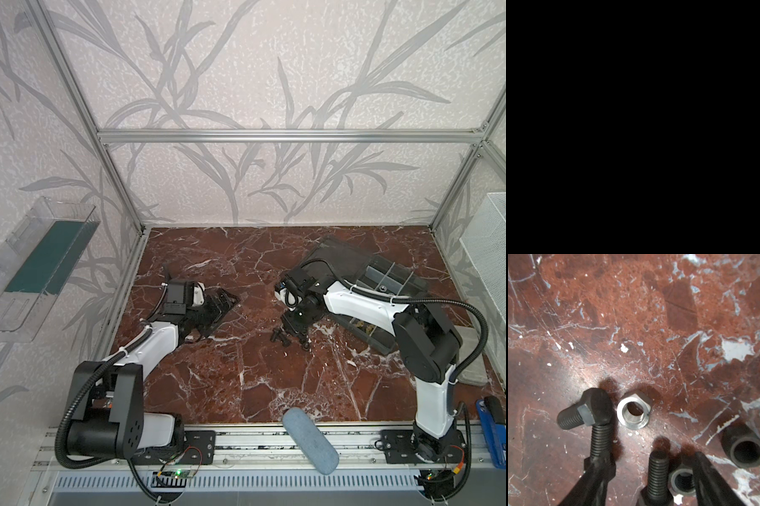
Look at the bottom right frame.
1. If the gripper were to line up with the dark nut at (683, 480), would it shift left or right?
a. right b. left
a
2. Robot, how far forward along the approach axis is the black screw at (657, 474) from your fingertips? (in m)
0.006 m
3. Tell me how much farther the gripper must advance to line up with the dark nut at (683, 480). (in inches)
0.3 in
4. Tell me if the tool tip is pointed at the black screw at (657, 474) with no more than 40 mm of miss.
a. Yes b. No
a
